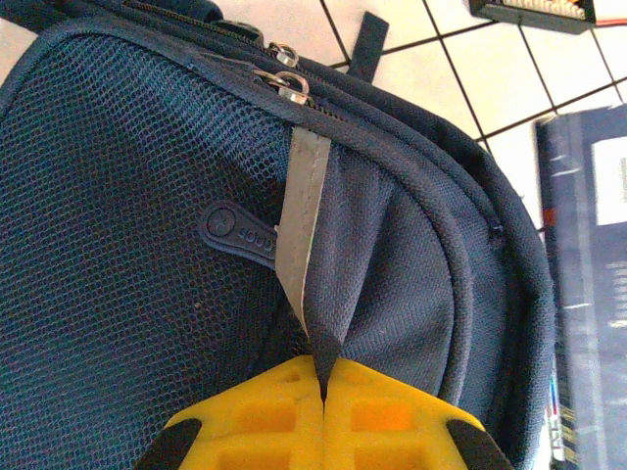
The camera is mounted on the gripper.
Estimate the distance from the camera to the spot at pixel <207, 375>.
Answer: 9.9 centimetres
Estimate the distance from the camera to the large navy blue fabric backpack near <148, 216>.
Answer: 10.3 centimetres
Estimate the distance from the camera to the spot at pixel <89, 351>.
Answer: 10.2 centimetres
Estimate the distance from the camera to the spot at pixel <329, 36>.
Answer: 31.4 centimetres
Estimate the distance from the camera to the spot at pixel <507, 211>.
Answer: 11.0 centimetres
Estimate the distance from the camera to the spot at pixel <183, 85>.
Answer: 9.7 centimetres
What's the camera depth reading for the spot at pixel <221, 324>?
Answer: 9.8 centimetres
